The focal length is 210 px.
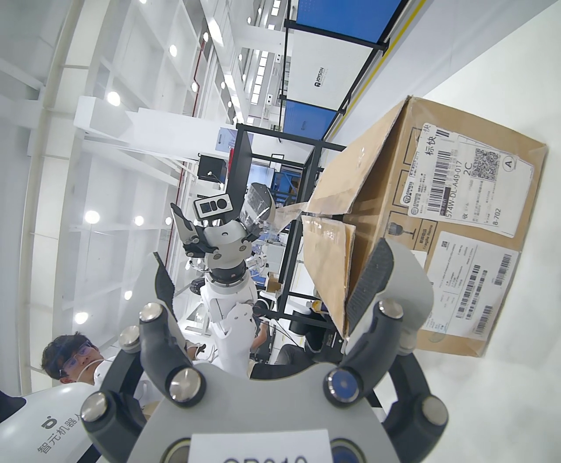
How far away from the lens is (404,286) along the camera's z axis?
75mm

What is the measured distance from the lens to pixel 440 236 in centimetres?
20.1

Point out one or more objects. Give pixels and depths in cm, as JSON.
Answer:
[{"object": "paper labels", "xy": [464, 175], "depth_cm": 19.2}]

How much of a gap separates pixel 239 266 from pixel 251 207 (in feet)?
0.333

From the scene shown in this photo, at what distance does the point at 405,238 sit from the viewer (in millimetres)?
203

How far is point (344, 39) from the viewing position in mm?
2003

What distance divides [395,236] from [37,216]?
17.111 feet

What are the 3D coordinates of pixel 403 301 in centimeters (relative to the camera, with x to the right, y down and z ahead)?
(4.7, 2.5, 7.4)

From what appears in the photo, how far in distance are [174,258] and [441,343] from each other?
612.5 centimetres

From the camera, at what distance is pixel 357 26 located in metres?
1.848

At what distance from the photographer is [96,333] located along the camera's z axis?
423.0 cm

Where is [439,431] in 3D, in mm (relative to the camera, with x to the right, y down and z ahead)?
(50, 59, 57)

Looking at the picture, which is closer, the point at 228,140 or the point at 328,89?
the point at 328,89

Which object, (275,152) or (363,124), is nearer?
(363,124)

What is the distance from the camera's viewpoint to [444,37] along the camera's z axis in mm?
1179

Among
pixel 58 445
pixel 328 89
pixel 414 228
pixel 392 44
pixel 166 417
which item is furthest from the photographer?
pixel 328 89

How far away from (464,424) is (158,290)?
0.349m

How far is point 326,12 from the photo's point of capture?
5.830 ft
